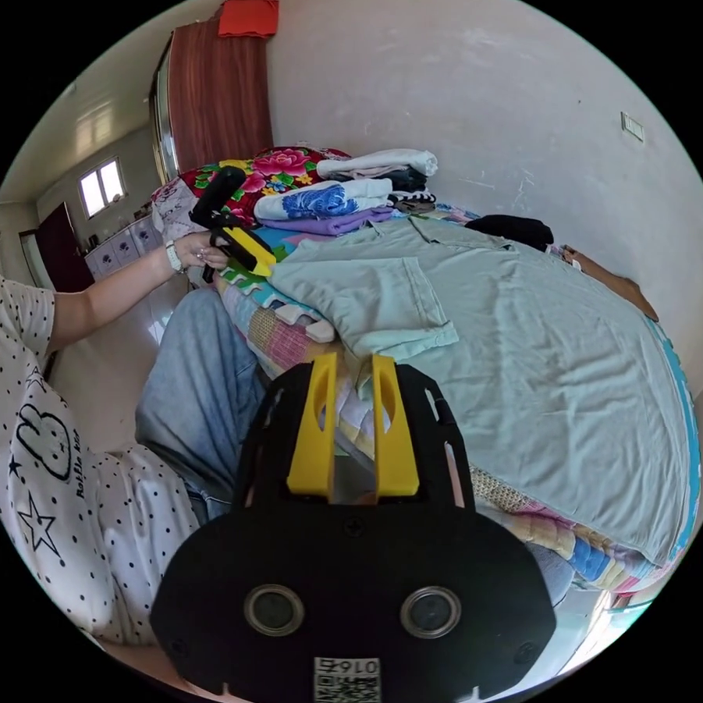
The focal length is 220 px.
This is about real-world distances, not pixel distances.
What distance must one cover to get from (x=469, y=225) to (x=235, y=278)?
0.88 m

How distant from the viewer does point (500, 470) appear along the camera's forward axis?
16.9cm

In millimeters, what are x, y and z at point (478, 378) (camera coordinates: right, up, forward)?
(157, -32, 244)

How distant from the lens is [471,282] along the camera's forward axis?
41.5cm

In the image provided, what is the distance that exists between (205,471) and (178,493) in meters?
0.13

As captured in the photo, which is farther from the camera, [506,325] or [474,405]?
[506,325]

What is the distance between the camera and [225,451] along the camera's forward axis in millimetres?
491

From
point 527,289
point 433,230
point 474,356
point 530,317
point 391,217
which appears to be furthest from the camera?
point 391,217

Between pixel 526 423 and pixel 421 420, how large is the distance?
0.21m

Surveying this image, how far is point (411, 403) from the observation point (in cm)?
8.5

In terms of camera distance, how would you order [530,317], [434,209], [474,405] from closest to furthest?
[474,405]
[530,317]
[434,209]

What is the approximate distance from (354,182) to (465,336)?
2.202 feet

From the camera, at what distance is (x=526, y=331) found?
303 millimetres

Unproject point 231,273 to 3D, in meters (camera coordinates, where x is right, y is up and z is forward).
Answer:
(-0.341, 0.224, 0.554)

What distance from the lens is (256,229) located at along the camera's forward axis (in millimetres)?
815

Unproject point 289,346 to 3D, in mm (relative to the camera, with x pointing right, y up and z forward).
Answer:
(-115, 11, 396)

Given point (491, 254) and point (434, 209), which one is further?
point (434, 209)

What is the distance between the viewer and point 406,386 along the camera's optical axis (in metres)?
0.09

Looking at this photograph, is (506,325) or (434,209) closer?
(506,325)

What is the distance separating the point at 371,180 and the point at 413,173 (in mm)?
269

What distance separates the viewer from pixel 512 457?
0.17 metres

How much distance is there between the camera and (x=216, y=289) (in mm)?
607

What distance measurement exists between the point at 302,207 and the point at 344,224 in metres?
0.15
